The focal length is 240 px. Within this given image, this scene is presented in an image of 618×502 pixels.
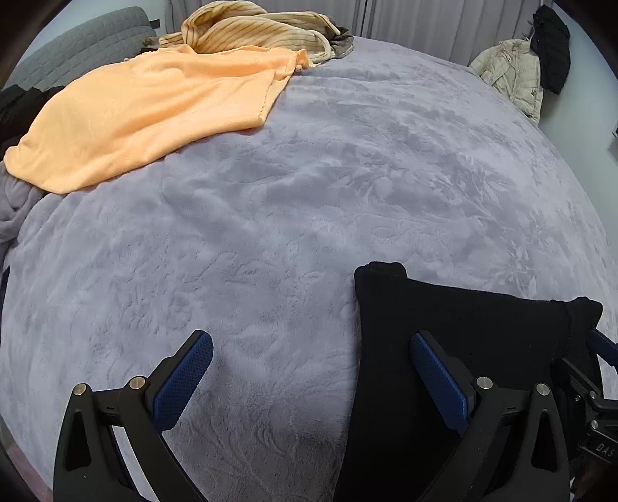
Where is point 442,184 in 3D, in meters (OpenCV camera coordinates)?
(0.146, -0.087, 0.224)

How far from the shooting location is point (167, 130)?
0.24 meters

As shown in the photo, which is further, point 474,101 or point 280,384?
point 474,101

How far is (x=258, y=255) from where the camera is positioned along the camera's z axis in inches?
6.91

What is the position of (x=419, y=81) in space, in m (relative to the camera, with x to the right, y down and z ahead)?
(0.277, -0.462, 0.428)

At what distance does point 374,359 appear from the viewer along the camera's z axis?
128 mm

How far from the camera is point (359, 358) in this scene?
14.2 cm

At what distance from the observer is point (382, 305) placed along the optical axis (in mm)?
146

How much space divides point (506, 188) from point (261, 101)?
1.170ft

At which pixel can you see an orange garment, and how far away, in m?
(146,112), 0.259 m

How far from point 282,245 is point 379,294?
0.08 metres

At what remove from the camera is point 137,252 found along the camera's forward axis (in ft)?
0.57

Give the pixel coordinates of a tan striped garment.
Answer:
(254, 33)

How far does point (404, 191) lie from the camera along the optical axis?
21.6 centimetres

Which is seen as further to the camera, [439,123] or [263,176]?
[439,123]

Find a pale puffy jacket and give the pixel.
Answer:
[509,77]

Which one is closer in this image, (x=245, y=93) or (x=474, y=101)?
(x=245, y=93)

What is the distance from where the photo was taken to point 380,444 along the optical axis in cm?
10.0

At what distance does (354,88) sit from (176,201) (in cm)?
34.6

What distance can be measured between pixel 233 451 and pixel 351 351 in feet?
0.33
